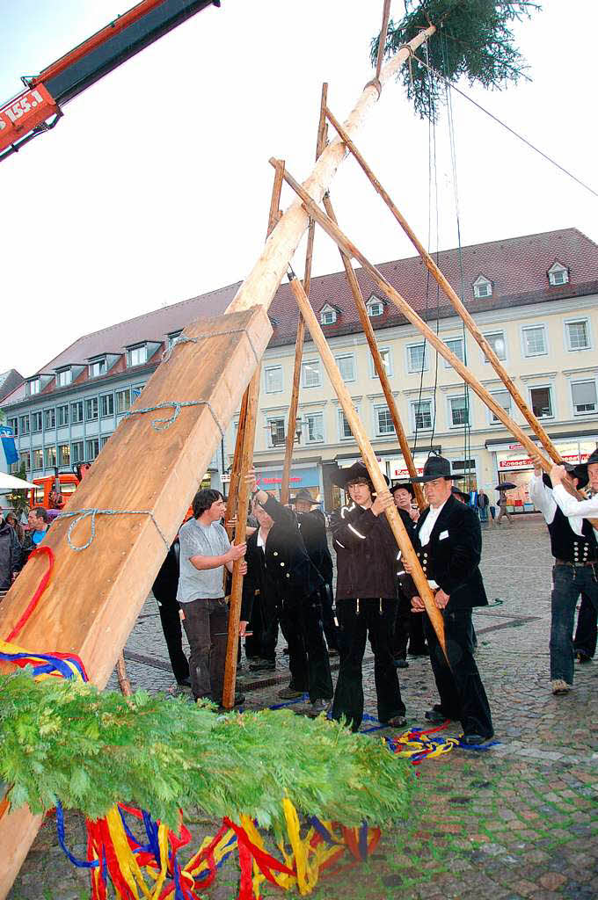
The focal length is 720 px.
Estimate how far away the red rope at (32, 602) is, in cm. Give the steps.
Opposite edges: (44, 546), (12, 642)
Actual size ≈ 39.5 cm
Apparent size = √((44 - 12)² + (642 - 546)²) = 101 px
Depth = focal length · actual size / apparent size = 720 · 39.5 / 101 = 281.6 cm
